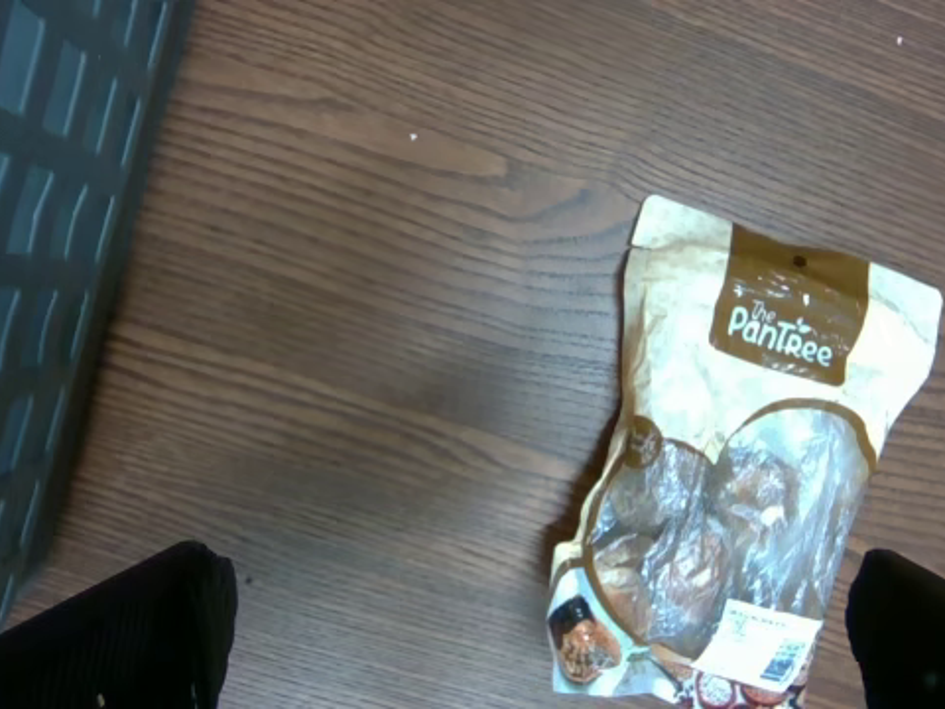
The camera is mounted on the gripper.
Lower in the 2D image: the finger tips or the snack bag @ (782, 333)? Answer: The finger tips.
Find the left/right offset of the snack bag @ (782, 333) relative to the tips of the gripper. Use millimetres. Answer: Right by 116 millimetres.
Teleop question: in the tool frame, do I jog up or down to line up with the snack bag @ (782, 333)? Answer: Down.
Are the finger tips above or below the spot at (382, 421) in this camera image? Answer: Below.
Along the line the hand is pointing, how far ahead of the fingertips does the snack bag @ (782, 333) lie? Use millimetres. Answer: 193 millimetres.
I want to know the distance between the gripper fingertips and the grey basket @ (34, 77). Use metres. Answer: 0.190 metres.
